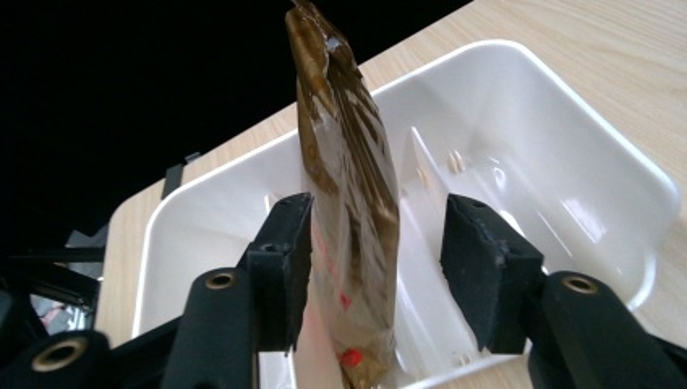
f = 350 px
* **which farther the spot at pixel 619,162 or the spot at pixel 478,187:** The spot at pixel 478,187.
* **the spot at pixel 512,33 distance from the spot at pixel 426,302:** 10 inches.
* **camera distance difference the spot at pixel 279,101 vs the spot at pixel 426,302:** 36 inches.
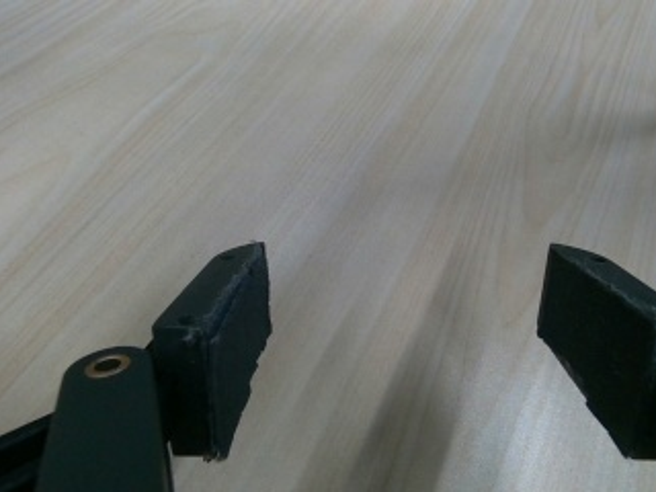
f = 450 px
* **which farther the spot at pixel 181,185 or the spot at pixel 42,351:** The spot at pixel 181,185.
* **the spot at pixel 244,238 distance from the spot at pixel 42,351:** 3 inches.
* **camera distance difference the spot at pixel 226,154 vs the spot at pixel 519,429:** 2 inches.
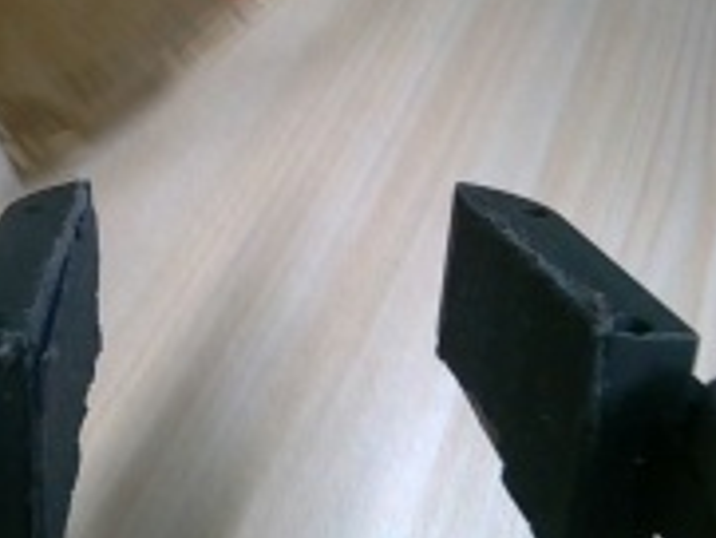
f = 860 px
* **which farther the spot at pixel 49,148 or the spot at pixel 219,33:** The spot at pixel 219,33.
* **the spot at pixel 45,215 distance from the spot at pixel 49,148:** 3 inches.
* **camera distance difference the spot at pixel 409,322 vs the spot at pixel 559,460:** 3 inches.
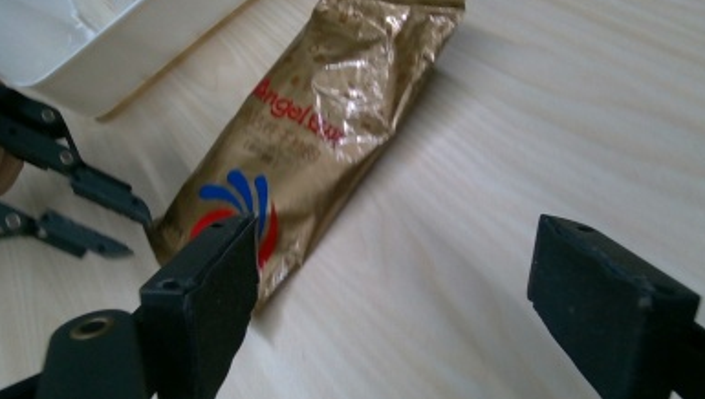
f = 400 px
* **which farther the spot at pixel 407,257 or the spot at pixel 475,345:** The spot at pixel 407,257.
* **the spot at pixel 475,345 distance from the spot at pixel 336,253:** 3 inches.
